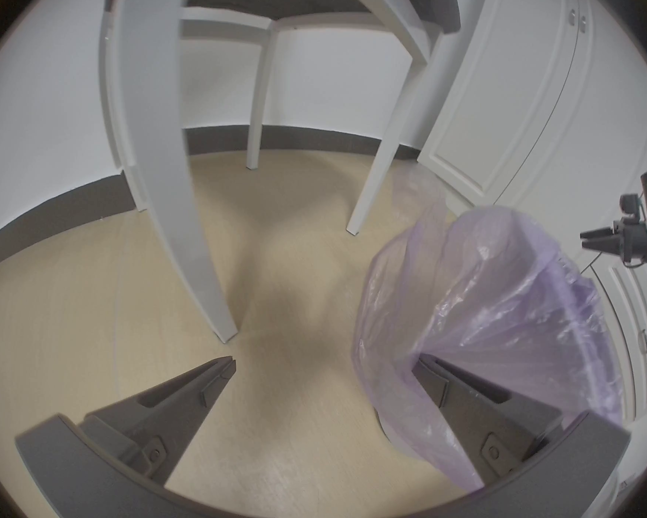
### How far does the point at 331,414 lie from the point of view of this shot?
Depth: 20 cm.

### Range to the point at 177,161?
Maybe 7 cm.

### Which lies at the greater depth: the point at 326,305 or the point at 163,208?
The point at 326,305 sits farther back.

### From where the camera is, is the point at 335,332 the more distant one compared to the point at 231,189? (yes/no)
No.

